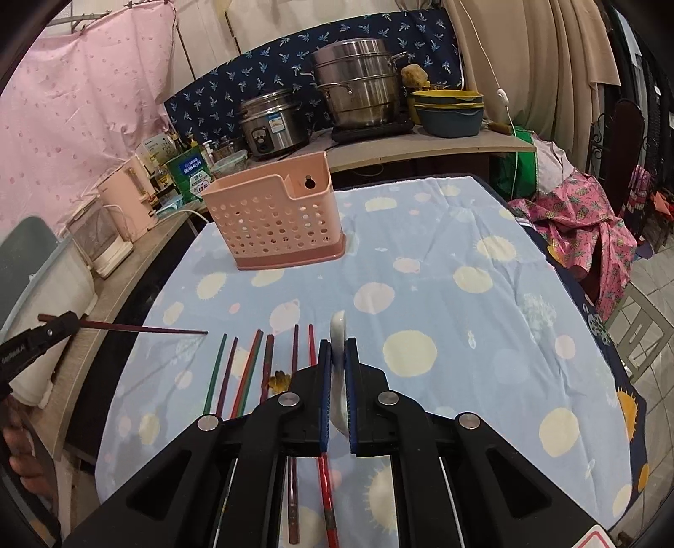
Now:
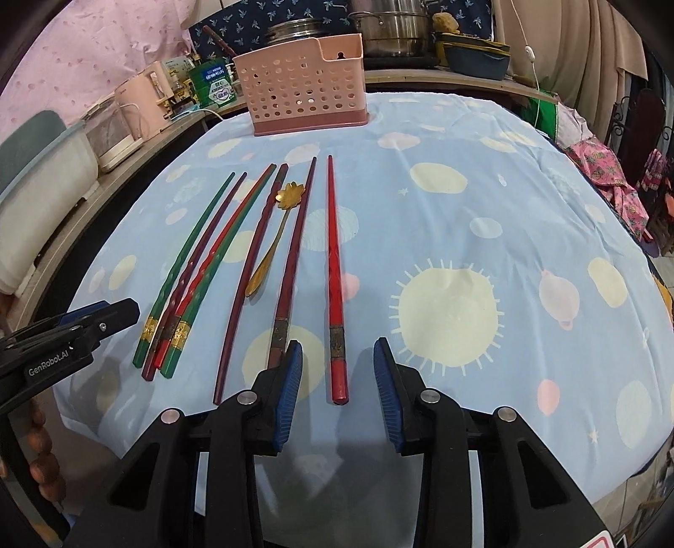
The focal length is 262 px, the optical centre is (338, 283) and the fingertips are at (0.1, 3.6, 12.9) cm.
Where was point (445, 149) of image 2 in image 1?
[419, 302]
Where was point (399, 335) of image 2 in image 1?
[369, 511]
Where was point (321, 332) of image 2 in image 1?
[319, 510]
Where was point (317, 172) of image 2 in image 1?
[300, 351]
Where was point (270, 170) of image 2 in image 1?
[258, 340]
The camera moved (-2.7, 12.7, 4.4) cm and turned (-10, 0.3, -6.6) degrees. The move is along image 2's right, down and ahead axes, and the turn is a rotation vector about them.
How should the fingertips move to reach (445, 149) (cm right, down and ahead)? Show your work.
In image 1: (419, 302)
Lens distortion: too large to triangulate
Depth by eye ~ 24.0 cm
Right of the camera ~ 11.6 cm
Down from the camera ~ -14.6 cm
Offset = (right, down, depth) - fingertips = (11.6, -14.6, 24.0) - (0.1, 3.6, 12.9) = (11.5, -18.2, 11.1) cm
Would the fingertips close on that exact spot? no
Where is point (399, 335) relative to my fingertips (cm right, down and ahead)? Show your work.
In image 1: (369, 511)
Lens distortion: too large to triangulate
Depth by eye ~ 13.1 cm
Right of the camera = (x - centre x) * depth / focal length = (399 - 338) * 13.1 / 262 = 3.1 cm
Down from the camera = (y - centre y) * depth / focal length = (335 - 283) * 13.1 / 262 = 2.6 cm
Offset = (right, down, depth) - fingertips = (3.1, 2.6, 13.1) - (0.1, 3.6, 12.9) = (3.0, -1.0, 0.2) cm
Would the fingertips close on that exact spot? maybe
